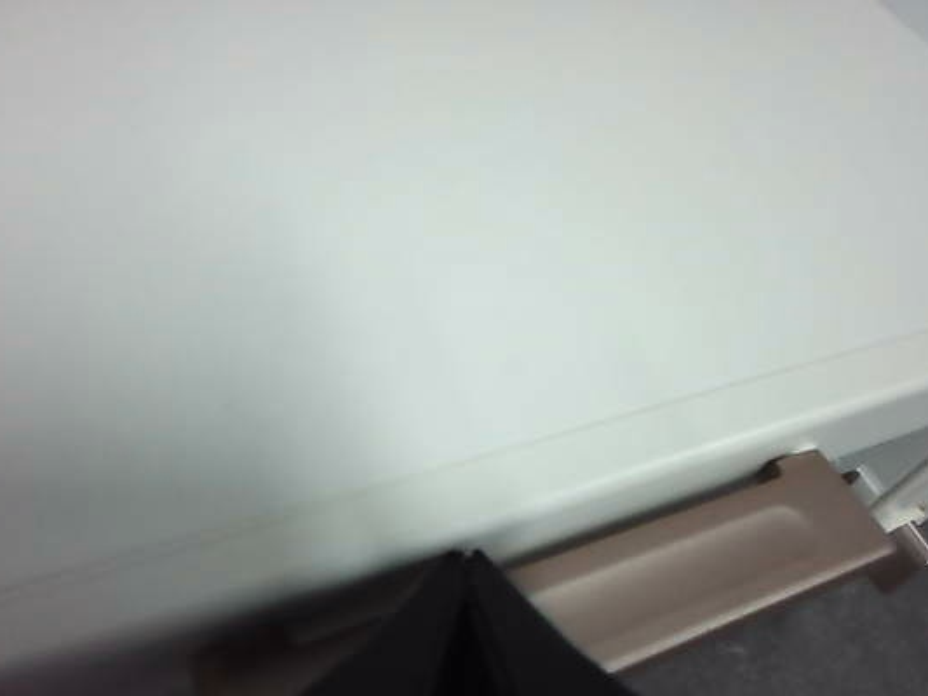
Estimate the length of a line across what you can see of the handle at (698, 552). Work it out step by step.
Physical size ≈ 2.3 cm
Edge pixels: (681, 510), (727, 623)
Size in the image = sqrt((727 - 681)^2 + (623 - 510)^2) = 122 px
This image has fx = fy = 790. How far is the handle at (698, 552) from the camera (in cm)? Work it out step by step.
Distance = focal length * physical size / size in the image = 790 * 2.3 / 122 = 14.9 cm
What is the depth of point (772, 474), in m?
0.165
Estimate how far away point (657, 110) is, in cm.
21.4
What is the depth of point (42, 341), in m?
0.139
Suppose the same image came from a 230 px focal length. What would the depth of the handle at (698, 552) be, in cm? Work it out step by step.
Distance = focal length * physical size / size in the image = 230 * 2.3 / 122 = 4.3 cm
